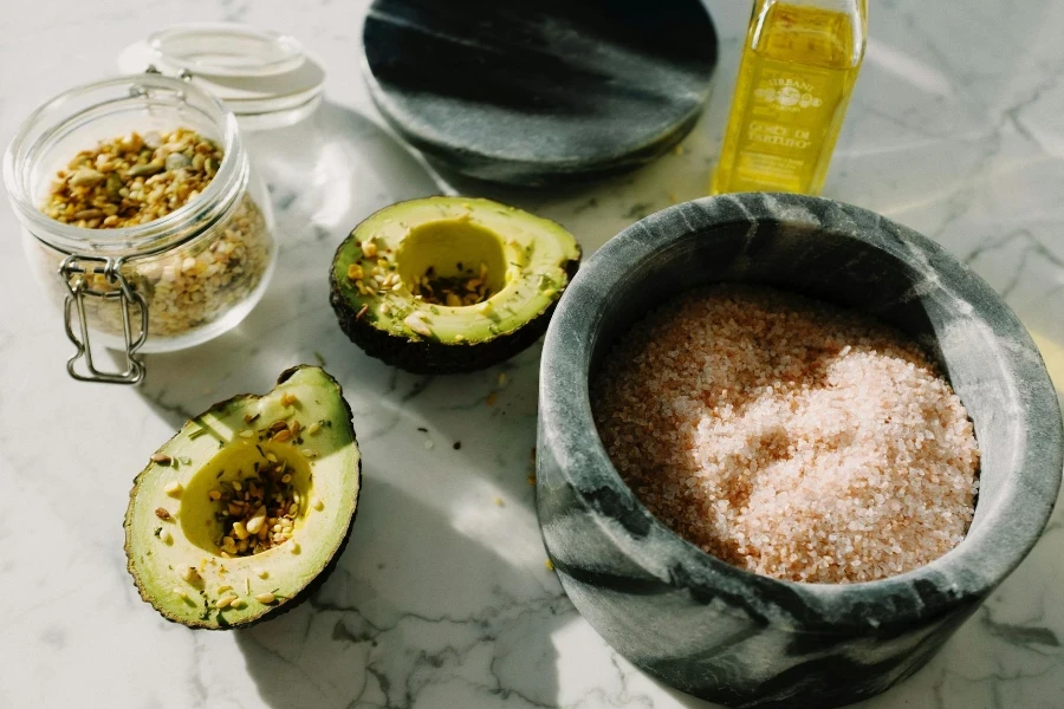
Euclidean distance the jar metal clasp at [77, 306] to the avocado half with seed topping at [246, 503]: 102 mm
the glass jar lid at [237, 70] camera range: 657 mm
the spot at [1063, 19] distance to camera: 746 mm
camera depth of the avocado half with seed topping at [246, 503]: 545 mm
